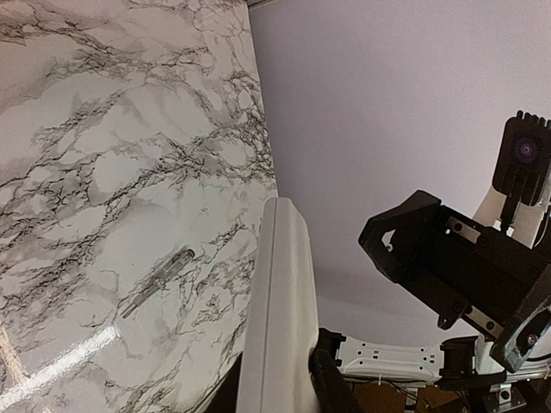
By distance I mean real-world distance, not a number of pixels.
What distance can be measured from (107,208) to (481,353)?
52.6cm

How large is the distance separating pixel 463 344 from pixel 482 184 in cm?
32.1

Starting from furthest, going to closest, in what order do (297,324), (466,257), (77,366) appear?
(77,366)
(466,257)
(297,324)

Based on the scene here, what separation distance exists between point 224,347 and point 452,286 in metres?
0.369

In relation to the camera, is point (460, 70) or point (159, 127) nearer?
point (159, 127)

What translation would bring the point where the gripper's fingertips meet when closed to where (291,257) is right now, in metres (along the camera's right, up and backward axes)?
(0.003, 0.037, -0.008)

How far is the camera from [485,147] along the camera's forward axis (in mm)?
484

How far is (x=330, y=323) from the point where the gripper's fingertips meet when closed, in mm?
691

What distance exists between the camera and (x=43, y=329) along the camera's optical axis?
185mm

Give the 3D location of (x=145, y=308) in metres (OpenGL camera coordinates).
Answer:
(-0.157, -0.111, -0.300)

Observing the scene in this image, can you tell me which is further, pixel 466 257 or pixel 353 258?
pixel 353 258

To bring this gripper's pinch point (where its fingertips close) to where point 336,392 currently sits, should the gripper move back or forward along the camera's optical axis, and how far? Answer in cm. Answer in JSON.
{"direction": "back", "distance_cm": 2.8}

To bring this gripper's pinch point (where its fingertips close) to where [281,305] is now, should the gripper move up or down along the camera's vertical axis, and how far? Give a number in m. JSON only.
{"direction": "up", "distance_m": 0.026}

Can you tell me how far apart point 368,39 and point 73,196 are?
0.601 m

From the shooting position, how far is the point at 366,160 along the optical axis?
0.597 m

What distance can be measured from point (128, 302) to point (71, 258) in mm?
84

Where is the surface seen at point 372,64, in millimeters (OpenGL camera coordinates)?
(193, 311, -539)

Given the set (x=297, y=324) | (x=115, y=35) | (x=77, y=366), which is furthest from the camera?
(x=115, y=35)

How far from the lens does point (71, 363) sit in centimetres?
20.4

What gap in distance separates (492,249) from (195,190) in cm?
36.0

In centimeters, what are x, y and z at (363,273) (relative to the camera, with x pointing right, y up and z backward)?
(19.6, -14.3, -66.0)

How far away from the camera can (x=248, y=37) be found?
554 mm

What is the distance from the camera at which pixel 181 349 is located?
34.2 centimetres

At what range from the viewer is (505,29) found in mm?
395

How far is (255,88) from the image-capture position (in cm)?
57.2

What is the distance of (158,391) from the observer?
29.4cm

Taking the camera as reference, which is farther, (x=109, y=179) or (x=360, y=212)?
(x=360, y=212)
